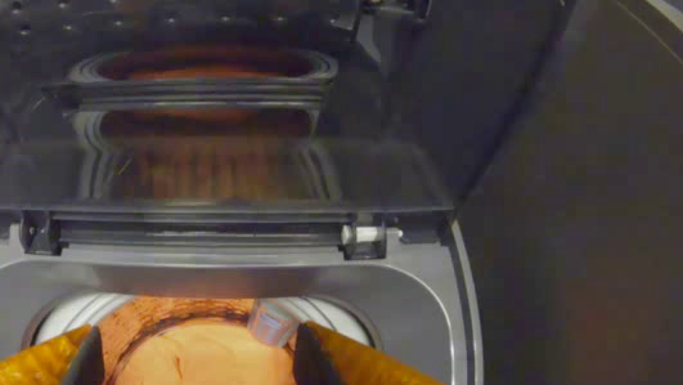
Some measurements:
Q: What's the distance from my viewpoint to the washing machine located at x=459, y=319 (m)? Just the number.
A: 0.240
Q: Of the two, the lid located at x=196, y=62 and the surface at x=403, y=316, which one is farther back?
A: surface at x=403, y=316
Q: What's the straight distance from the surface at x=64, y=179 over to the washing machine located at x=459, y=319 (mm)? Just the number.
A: 253
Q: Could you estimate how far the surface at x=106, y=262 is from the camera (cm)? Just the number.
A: 21.6
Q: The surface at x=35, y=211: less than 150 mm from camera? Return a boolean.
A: false
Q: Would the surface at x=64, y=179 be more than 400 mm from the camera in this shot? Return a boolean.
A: false
